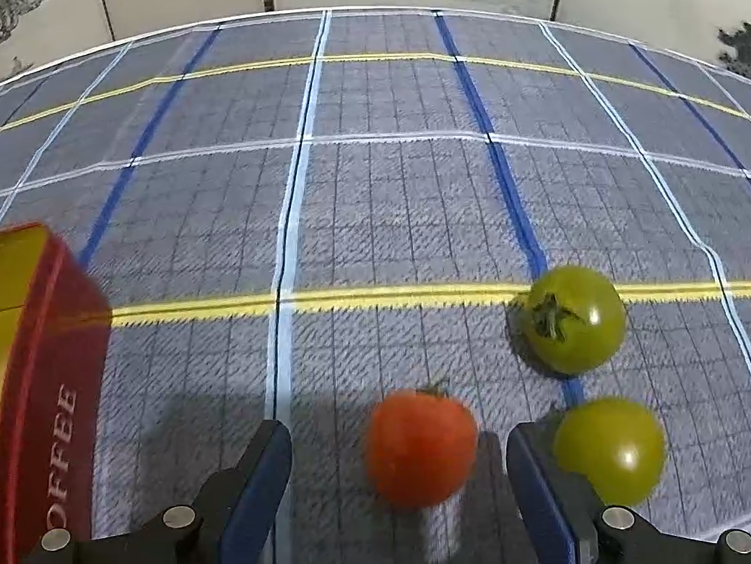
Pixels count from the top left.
Determine the physical width of the red tomato. Approx. 3 centimetres.
Give me the depth of the red coffee tin. Approx. 11 centimetres.
